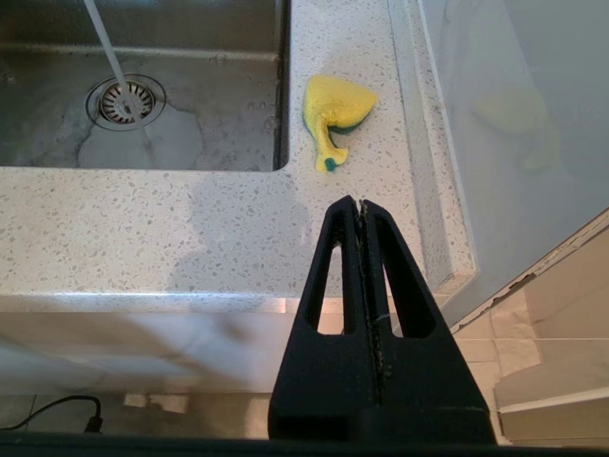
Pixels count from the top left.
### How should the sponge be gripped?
Close the fingers gently around its thick part, since it is soft and may be wet.

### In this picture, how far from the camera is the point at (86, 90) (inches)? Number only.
24.9

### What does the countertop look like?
It is a pale, speckled, stone-like surface.

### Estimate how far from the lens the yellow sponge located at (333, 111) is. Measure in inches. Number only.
12.7

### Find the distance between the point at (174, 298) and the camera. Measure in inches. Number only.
10.8

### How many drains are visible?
There is one drain visible.

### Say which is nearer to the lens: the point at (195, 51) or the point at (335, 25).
point at (335, 25)

